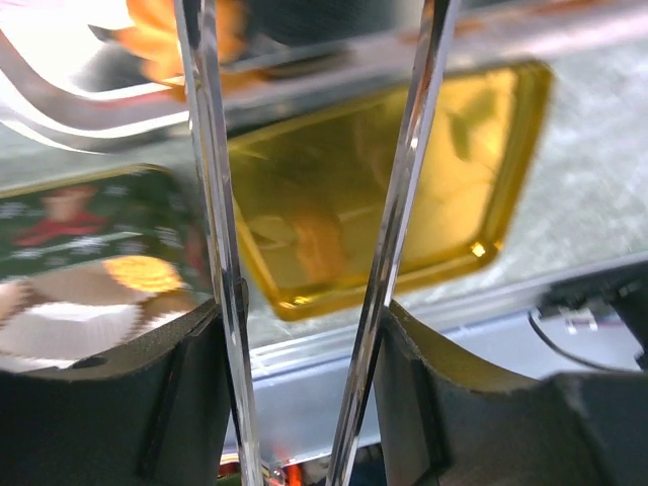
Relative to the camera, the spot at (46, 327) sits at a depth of 245mm.
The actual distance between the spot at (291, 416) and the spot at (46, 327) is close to 382mm.
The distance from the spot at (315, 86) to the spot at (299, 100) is 9mm.
